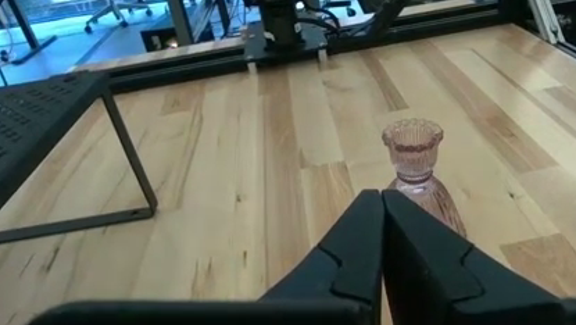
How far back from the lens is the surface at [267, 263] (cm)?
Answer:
35.5 centimeters
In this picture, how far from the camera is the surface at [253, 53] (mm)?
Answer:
703 millimeters
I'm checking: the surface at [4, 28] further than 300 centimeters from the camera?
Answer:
yes
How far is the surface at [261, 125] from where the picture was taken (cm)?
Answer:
54.9 centimeters
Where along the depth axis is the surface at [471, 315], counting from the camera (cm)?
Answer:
5.2 centimeters
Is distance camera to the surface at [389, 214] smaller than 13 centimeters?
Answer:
yes
